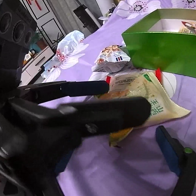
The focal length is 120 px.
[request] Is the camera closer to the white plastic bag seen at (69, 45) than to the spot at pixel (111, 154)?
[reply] nope
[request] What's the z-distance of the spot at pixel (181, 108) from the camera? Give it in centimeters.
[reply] 10.8
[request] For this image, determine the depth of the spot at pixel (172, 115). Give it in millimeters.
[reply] 105
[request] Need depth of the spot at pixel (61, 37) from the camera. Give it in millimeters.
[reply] 2084
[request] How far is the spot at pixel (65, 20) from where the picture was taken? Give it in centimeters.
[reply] 178.7
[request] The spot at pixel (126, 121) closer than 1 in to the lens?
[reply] nope
